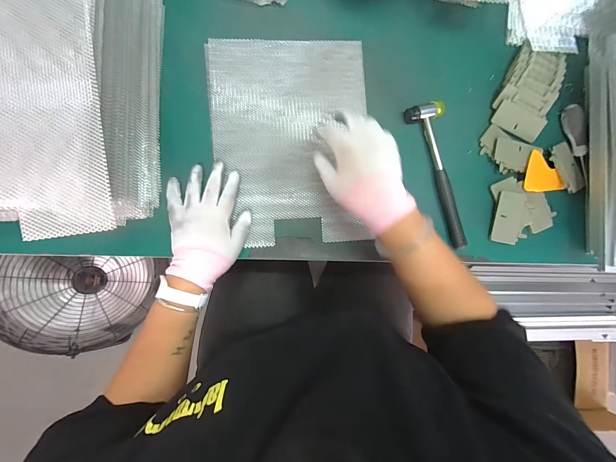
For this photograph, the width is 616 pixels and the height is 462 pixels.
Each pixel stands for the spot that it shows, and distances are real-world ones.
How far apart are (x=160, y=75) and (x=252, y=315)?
0.439 meters

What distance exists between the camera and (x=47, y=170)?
0.934 feet

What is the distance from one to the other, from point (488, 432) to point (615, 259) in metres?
0.399

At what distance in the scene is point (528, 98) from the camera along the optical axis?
18.58 inches

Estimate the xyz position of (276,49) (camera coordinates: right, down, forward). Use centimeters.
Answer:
(-4.9, -29.0, 45.3)

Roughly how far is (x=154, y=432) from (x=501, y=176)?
0.585 m

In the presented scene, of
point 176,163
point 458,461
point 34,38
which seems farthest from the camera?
point 176,163

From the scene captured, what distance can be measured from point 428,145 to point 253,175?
291 millimetres

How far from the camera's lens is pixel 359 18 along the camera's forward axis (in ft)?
1.563

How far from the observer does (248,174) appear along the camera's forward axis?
1.472ft

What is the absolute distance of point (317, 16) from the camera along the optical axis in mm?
469

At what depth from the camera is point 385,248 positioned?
14.22 inches

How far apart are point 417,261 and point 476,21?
1.474 ft

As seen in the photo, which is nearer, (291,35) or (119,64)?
(119,64)

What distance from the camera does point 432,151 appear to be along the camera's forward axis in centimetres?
46.7

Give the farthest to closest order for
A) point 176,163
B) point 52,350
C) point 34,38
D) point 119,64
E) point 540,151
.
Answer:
point 52,350 → point 540,151 → point 176,163 → point 119,64 → point 34,38

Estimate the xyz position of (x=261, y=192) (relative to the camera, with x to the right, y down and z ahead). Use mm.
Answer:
(-73, -61, 452)

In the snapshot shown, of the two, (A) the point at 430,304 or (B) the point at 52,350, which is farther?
(B) the point at 52,350

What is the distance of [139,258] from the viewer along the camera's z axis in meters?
0.898

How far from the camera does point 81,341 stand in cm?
85.3

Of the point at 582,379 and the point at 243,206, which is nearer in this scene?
the point at 243,206

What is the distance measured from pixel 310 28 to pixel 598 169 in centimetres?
51.0

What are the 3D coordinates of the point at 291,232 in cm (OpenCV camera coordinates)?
(-2.6, 0.2, 45.2)
